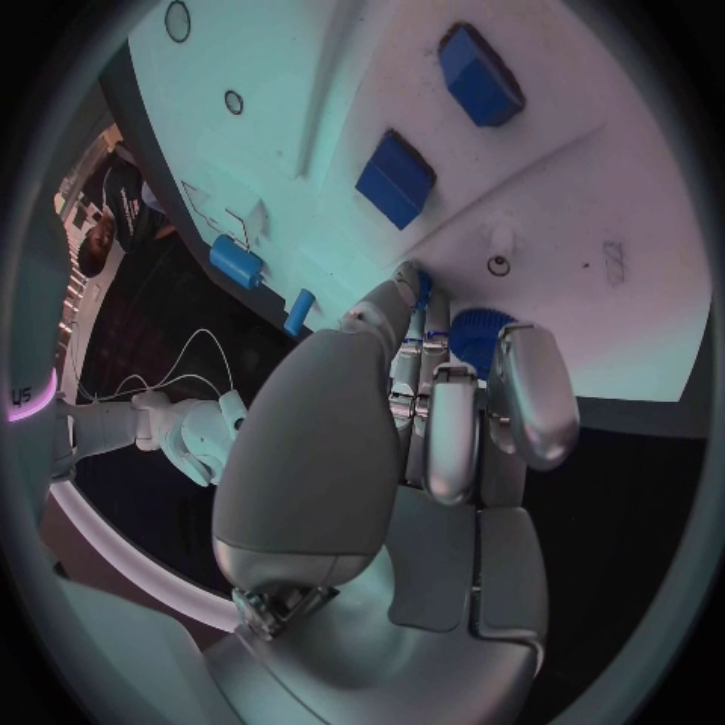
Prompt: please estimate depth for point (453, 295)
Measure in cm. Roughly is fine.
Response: 12 cm

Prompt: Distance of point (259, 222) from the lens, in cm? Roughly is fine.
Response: 14 cm

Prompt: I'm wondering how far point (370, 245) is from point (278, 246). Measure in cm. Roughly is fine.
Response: 11 cm

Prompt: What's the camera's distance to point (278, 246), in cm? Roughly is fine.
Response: 17 cm

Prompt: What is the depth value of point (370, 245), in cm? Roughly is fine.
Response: 11 cm

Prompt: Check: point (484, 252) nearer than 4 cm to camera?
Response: no

